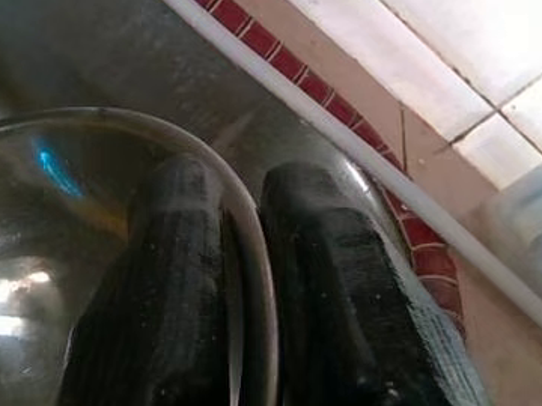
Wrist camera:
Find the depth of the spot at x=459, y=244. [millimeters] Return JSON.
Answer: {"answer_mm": 310}
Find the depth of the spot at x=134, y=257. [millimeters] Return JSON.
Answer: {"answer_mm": 71}
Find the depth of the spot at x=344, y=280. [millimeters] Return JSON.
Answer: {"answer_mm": 68}
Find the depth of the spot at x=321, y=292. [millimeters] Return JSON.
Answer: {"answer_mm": 68}
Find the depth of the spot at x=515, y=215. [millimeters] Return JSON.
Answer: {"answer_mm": 324}
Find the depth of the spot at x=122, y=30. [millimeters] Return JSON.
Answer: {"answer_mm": 295}
